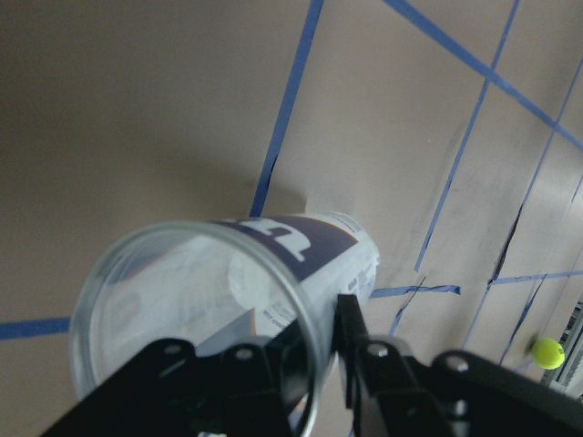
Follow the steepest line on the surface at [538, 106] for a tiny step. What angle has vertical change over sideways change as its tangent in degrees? Around 0 degrees.
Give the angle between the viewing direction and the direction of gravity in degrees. Around 46 degrees.
